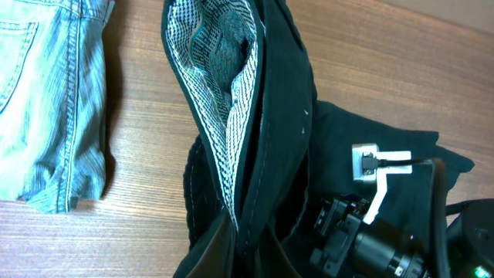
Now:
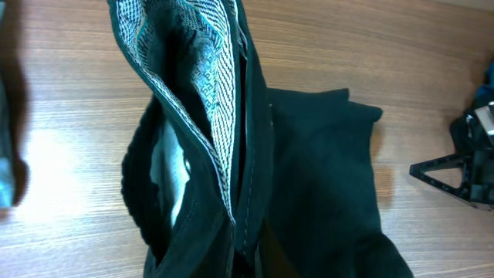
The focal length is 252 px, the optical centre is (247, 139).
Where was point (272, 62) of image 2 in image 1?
[353, 89]
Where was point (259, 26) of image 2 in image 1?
[344, 51]
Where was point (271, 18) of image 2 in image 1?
[356, 44]
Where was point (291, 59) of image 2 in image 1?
[371, 89]
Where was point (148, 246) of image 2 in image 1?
hidden
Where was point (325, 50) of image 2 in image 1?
[406, 83]
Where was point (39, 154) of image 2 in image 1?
[127, 152]
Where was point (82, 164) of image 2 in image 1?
[164, 167]
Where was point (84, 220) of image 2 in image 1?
[160, 224]
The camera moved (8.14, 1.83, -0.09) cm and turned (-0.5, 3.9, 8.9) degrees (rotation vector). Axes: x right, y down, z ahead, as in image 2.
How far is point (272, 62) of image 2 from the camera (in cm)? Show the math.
In image 1: (353, 89)
Lens distortion: small
Without the rotation = (353, 89) rotated by (0.5, -3.9, -8.9) degrees = (325, 74)
Disparity in x = 325 − 272 = 53 px
Pixels from centre = 325 − 247 = 78 px
Depth = (focal length × move right − pixels from centre × move ahead) ÷ disparity = (252 × 8.14 − 78 × (-0.09)) ÷ 53 = (2051.28 − (-7.02)) ÷ 53 = 2058.3 ÷ 53 = 38.8 cm
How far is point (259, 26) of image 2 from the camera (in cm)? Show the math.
In image 1: (344, 51)
Lens distortion: small
Without the rotation = (344, 51) rotated by (0.5, -3.9, -8.9) degrees = (311, 38)
Disparity in x = 311 − 259 = 52 px
Pixels from centre = 311 − 247 = 64 px
Depth = (focal length × move right − pixels from centre × move ahead) ÷ disparity = (252 × 8.14 − 64 × (-0.09)) ÷ 52 = (2051.28 − (-5.76)) ÷ 52 = 2057.04 ÷ 52 = 39.6 cm
